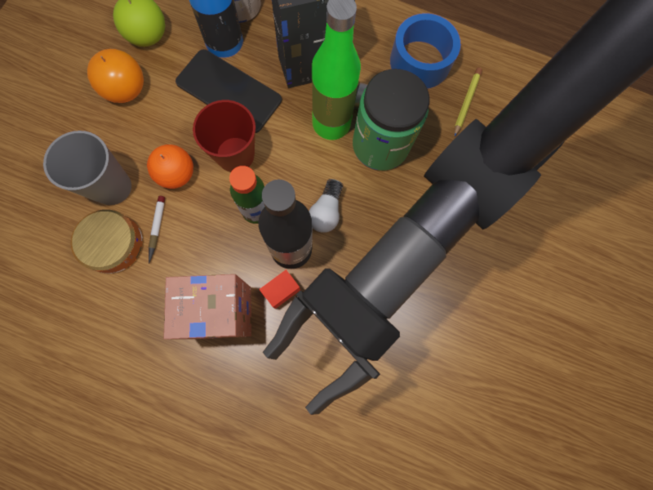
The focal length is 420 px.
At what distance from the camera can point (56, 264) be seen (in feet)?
1.924

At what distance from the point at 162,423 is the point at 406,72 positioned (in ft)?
1.799

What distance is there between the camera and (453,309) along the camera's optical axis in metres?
0.591

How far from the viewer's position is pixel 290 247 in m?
0.459

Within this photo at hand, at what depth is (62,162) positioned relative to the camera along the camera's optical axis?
0.545 meters

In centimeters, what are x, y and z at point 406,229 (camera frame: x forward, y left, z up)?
(34.2, -6.6, 1.2)

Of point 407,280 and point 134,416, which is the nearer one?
point 407,280

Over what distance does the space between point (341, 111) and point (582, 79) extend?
33.6 cm

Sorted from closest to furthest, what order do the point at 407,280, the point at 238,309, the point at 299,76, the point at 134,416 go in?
the point at 407,280 → the point at 238,309 → the point at 134,416 → the point at 299,76

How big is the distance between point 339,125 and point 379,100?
100 millimetres

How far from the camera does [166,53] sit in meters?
0.665

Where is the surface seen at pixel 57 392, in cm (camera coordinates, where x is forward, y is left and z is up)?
(55.0, 35.4, -19.4)

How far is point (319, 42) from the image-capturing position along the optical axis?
1.884 ft

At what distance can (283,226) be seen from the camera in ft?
1.388

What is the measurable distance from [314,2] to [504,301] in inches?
18.48

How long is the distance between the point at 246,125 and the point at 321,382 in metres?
0.370

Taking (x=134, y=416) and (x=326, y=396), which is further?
(x=134, y=416)

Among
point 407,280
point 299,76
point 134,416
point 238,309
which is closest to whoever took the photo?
point 407,280

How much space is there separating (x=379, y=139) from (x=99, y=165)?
1.306ft

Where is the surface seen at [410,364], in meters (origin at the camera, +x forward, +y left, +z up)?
(0.572, -0.115, -0.164)

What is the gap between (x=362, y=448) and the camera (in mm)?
547

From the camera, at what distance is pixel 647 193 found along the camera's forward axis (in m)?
0.639

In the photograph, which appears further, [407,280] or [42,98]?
[42,98]
